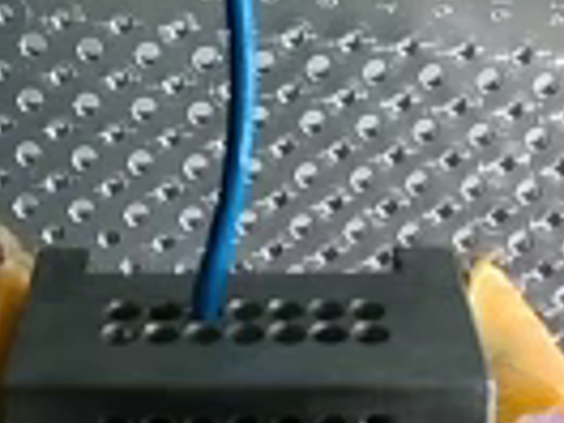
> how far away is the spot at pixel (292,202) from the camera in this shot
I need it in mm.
465 mm
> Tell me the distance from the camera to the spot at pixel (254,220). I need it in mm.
467 mm
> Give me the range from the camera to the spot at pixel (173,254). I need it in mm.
471 mm
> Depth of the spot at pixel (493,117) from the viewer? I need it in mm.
457 mm
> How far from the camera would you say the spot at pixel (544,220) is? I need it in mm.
473 mm
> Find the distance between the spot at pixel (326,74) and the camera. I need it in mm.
449 mm
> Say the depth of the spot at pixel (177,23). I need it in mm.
439 mm
